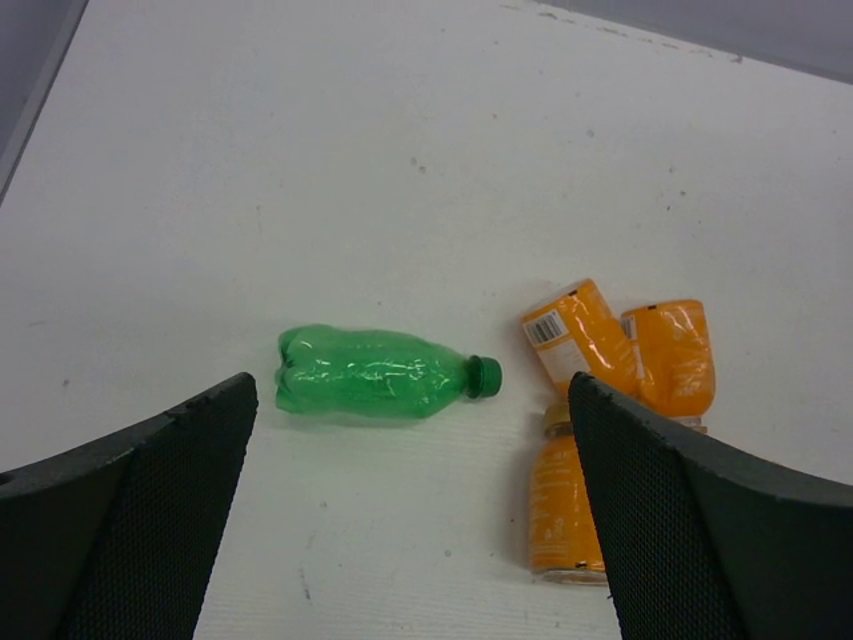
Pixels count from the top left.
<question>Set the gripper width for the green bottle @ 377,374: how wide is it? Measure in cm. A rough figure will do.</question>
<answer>6cm</answer>
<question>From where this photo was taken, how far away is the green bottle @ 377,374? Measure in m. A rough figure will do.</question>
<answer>0.35m</answer>
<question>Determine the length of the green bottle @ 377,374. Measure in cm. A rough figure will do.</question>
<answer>16cm</answer>
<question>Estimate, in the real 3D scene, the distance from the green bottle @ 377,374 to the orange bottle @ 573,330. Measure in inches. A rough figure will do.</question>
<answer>6in</answer>
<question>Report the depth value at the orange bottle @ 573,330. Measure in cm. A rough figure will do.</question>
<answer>37cm</answer>
